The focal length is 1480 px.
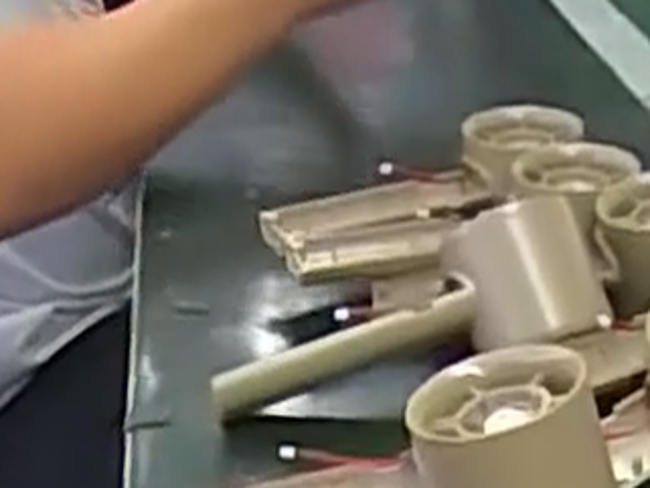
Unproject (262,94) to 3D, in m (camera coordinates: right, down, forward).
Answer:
(-0.041, -0.098, 0.984)

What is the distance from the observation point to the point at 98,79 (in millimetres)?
839

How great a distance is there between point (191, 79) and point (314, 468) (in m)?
0.372

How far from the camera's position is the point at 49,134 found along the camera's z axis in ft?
2.878

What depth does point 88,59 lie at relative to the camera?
83.2cm

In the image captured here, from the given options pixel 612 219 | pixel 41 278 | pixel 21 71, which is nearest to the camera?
pixel 612 219

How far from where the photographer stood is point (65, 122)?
866mm

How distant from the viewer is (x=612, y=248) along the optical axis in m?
0.622

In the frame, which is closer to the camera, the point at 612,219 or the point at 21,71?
the point at 612,219

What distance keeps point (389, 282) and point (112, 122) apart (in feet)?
0.885

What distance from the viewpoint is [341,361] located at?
0.569 metres

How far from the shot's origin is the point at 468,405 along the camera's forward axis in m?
0.469

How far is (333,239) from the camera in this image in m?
0.668

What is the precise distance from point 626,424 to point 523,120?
0.865 feet

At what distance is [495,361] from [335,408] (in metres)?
0.135

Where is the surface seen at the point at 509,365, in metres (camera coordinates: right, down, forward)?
(0.059, 0.039, 0.468)

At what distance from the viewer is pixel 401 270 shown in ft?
2.125

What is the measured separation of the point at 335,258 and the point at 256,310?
0.142ft

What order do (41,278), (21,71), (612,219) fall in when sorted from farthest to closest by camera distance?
(41,278) → (21,71) → (612,219)

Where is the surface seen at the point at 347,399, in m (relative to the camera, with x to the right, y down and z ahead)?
(0.009, 0.063, 0.592)

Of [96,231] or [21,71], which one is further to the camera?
[96,231]

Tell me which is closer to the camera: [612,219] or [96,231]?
[612,219]

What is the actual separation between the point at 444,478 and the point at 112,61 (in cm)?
45.0
